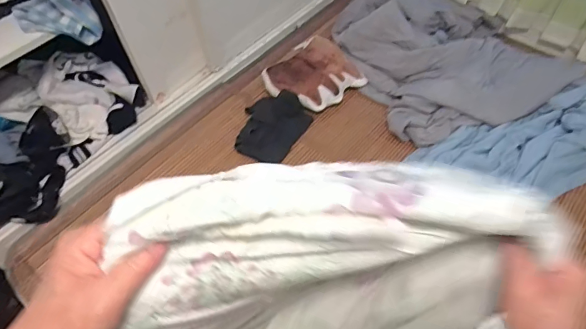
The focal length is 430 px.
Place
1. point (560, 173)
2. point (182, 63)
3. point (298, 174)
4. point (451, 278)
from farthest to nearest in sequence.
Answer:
1. point (182, 63)
2. point (560, 173)
3. point (451, 278)
4. point (298, 174)

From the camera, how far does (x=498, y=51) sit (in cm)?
122.7

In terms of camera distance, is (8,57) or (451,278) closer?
(451,278)

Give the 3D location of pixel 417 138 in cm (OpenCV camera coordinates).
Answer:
(33.2, -7.0, 113.4)

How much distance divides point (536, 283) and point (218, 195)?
0.883ft

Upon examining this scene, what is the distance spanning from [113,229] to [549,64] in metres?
1.259

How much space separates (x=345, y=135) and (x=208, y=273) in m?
0.909

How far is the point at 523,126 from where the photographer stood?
3.678 ft

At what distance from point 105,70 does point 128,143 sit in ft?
0.658

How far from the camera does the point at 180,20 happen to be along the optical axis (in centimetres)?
110.2

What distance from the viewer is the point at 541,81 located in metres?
1.172

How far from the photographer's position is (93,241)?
0.284 meters

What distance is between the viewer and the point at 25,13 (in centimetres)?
91.4

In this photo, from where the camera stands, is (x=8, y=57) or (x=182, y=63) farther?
(x=182, y=63)

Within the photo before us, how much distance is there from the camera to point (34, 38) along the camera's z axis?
901 millimetres

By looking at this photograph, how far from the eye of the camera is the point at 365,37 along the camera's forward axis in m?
1.257

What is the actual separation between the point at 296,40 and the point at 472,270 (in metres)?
1.121

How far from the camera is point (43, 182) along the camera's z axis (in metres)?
1.043

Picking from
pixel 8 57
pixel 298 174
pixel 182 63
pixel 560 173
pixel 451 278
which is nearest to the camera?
pixel 298 174

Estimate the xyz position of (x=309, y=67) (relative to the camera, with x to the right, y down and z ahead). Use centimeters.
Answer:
(4.9, -27.9, 122.4)

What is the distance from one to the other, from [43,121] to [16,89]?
13.8cm

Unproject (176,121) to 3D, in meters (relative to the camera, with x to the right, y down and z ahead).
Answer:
(-0.324, -0.118, 1.186)
